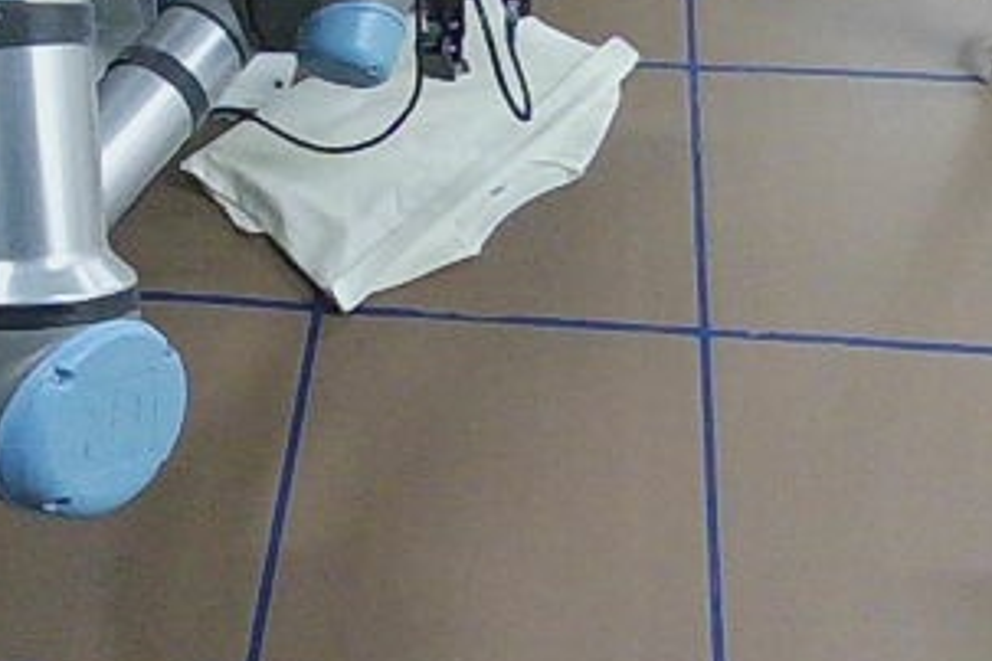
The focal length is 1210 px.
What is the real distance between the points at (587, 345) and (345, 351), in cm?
24.5
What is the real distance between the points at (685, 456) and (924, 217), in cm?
42.1
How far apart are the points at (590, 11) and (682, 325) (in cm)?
49.1
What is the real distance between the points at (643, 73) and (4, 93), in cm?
95.4
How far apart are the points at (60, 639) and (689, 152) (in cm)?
83.7
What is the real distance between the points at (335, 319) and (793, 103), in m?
0.609
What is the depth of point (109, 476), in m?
0.684
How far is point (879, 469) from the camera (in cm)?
114.6
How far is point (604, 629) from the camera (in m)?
1.054
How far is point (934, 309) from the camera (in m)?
1.255
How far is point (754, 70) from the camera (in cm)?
145.8
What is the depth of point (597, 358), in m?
1.215
